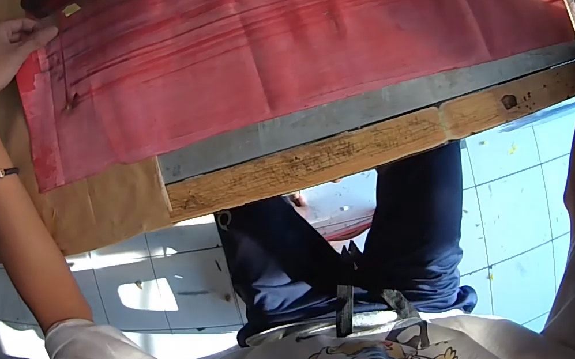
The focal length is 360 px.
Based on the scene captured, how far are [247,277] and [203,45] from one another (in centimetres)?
36.9

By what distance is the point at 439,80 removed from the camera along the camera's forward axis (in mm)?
272

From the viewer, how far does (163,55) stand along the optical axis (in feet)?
0.981

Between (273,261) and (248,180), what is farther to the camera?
(273,261)

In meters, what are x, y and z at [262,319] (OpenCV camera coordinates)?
(-0.039, 0.222, 0.531)

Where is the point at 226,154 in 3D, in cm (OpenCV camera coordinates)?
(-5.1, -2.1, 29.5)

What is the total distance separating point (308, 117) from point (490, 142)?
1.033 m

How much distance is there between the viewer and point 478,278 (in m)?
1.087

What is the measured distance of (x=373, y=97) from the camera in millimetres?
280

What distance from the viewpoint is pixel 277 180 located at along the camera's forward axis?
29.2 centimetres

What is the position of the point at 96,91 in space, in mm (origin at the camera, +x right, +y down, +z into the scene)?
(-186, -82, 302)

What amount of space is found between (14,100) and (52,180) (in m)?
0.119

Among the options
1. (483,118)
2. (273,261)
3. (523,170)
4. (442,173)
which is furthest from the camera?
(523,170)

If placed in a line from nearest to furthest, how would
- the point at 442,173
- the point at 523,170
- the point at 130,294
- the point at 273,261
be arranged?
1. the point at 442,173
2. the point at 273,261
3. the point at 523,170
4. the point at 130,294

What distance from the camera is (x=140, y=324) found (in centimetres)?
123.1

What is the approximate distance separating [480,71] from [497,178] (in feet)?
3.219

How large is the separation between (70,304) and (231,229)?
31.2 cm

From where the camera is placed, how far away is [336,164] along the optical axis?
0.288m

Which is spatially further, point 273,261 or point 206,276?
point 206,276

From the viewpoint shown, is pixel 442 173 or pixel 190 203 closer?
pixel 190 203

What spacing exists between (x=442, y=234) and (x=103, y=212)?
40.2 centimetres

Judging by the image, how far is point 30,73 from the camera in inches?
11.96

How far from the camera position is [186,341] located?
45.72 inches
